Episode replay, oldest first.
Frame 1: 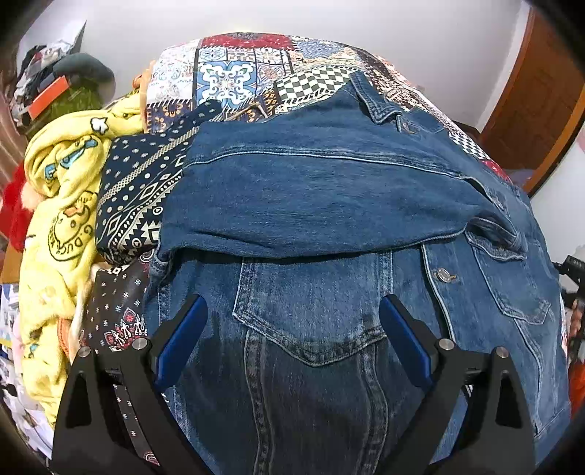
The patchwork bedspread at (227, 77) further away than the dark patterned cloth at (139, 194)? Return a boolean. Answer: true
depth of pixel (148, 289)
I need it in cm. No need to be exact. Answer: Pixel (148, 289) lies at roughly 15 cm from the camera.
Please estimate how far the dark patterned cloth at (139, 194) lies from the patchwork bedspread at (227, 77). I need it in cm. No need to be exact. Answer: The distance from the dark patterned cloth at (139, 194) to the patchwork bedspread at (227, 77) is 33 cm.
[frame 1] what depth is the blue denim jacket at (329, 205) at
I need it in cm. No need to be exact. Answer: From where the picture was taken, the blue denim jacket at (329, 205) is about 18 cm away.
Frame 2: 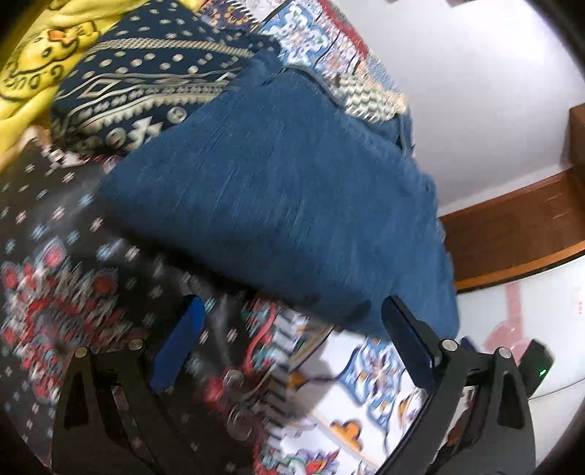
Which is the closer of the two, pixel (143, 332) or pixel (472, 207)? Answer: Between pixel (143, 332) and pixel (472, 207), the one closer to the camera is pixel (143, 332).
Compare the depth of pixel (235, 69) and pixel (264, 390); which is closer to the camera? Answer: Of pixel (235, 69) and pixel (264, 390), the one in front from the camera's view is pixel (264, 390).
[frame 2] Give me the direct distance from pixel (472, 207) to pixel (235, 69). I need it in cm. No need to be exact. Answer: The distance of pixel (472, 207) from pixel (235, 69) is about 235 cm.
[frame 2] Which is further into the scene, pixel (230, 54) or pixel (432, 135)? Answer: Of pixel (230, 54) and pixel (432, 135), the more distant from the viewpoint is pixel (432, 135).
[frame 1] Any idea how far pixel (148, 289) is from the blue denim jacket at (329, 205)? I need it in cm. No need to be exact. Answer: The direct distance between pixel (148, 289) and the blue denim jacket at (329, 205) works out to 17 cm.
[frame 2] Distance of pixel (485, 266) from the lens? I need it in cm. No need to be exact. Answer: Seen from the camera, pixel (485, 266) lies at a depth of 136 cm.
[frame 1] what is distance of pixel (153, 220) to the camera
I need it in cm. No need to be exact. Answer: Pixel (153, 220) sits 19 cm from the camera.
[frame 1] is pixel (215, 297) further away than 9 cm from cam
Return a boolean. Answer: true
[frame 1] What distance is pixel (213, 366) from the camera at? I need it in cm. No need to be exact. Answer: The estimated depth of pixel (213, 366) from the camera is 12 cm.
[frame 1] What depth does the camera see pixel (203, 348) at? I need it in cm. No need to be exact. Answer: Relative to the camera, pixel (203, 348) sits at a depth of 12 cm.
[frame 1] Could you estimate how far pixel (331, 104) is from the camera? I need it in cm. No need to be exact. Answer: The camera is separated from pixel (331, 104) by 26 cm.
